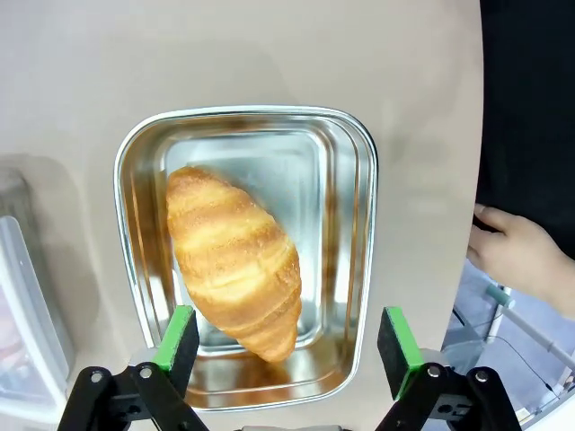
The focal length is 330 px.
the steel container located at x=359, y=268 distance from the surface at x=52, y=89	0.225 m
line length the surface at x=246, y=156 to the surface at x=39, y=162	0.143 m
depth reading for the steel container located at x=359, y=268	0.182 m
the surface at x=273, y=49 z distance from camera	0.180 m
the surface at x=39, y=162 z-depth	0.170 m
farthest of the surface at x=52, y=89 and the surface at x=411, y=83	the surface at x=411, y=83
